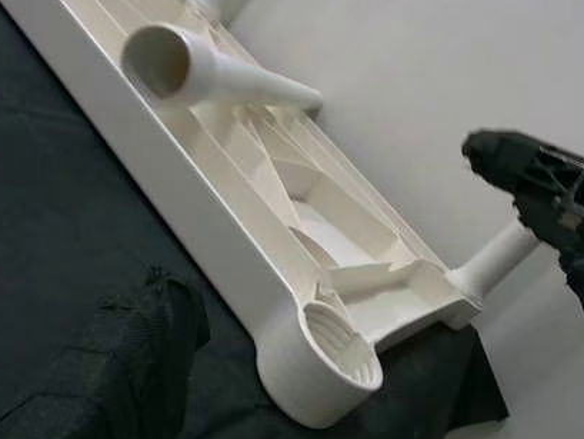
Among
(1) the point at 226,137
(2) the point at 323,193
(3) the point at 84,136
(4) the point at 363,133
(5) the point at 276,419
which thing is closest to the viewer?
(5) the point at 276,419

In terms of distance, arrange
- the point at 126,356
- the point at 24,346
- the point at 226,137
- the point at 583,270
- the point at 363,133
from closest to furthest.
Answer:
the point at 126,356
the point at 583,270
the point at 24,346
the point at 226,137
the point at 363,133

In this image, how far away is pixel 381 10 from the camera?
66.6 centimetres

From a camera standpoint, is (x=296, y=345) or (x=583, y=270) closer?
(x=583, y=270)

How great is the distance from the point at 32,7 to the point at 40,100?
91 mm

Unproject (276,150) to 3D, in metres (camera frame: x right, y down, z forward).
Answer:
(-0.013, -0.060, 0.513)

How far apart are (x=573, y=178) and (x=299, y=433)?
0.566 ft

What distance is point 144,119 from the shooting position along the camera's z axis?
1.137 ft

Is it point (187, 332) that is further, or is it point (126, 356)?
point (187, 332)

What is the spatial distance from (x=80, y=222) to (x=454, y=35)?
0.500m

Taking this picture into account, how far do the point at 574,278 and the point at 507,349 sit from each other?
558 mm

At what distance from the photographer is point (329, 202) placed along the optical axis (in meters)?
0.550

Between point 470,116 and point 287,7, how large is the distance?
0.263 m

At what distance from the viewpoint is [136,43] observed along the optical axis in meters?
0.357

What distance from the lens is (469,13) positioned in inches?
24.65

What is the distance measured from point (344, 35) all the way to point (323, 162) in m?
0.180

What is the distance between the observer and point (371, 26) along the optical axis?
670mm

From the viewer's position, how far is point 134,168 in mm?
341

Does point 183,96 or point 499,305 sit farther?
point 499,305

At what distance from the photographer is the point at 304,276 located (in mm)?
324

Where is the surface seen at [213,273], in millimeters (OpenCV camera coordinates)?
(-41, 29, 312)

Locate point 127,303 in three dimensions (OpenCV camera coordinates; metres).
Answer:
(-0.023, 0.012, 0.085)

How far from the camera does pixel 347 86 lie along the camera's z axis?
2.238 feet
